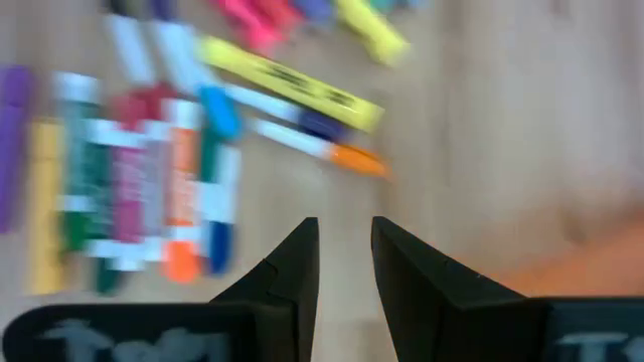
Let me know the depth of the markers at (151, 181). (in millimetres)
226 mm
From this vantage point, how far off is the spot at (112, 47), in millimetres?
232 mm
Need depth of the spot at (446, 199) from the camera. (in millimetres)
217 mm
How far away from the viewer does the spot at (385, 27) sit, in millimetres?
212 mm
In three-dimensional space, how far apart are the markers at (151, 181) and the spot at (446, 211), in millimetres?
201 mm
